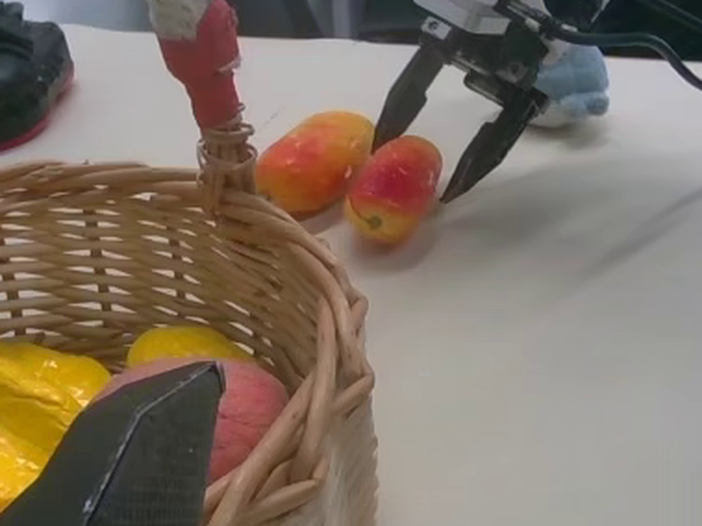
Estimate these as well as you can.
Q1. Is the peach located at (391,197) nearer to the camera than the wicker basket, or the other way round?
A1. wicker basket

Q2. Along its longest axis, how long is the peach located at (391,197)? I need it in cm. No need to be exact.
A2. 7

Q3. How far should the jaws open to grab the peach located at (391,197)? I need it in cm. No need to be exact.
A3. 4

